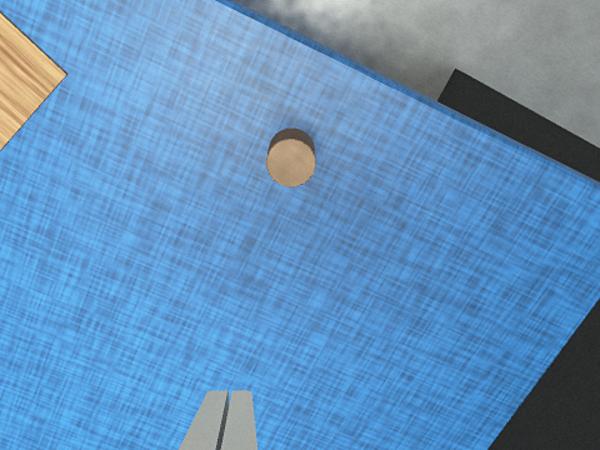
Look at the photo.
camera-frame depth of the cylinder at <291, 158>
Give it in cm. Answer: 27.8 centimeters.
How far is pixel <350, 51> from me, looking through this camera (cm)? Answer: 115.7 centimeters.
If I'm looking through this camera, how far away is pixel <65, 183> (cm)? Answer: 30.7 centimeters.
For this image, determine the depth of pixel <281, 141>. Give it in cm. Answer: 27.5 centimeters.
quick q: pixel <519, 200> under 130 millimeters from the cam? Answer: No.
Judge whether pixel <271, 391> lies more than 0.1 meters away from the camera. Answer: Yes.
